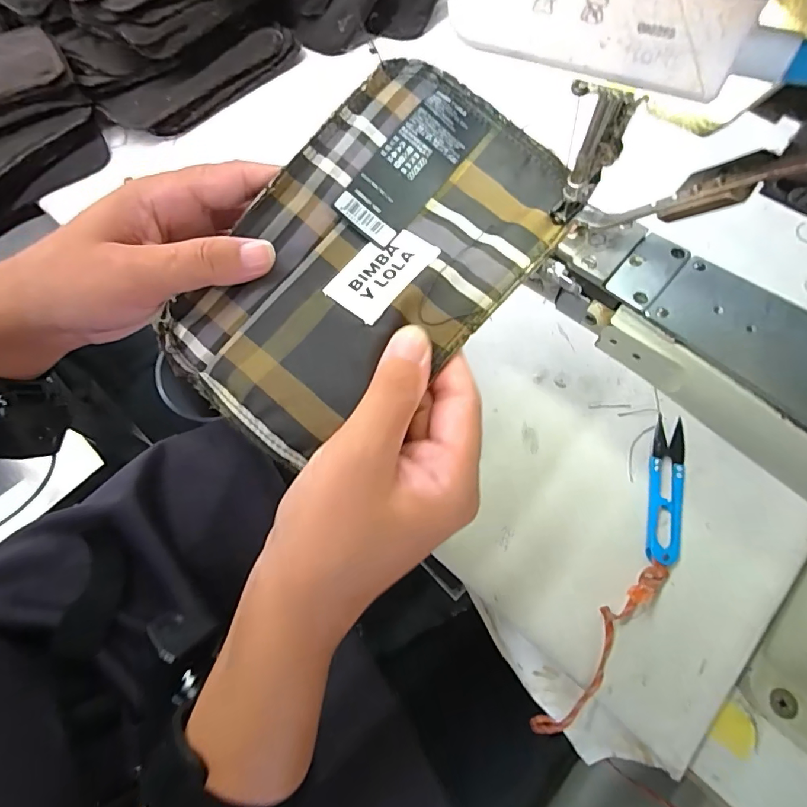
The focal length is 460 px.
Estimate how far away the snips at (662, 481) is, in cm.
30.5
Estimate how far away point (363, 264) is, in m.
0.217
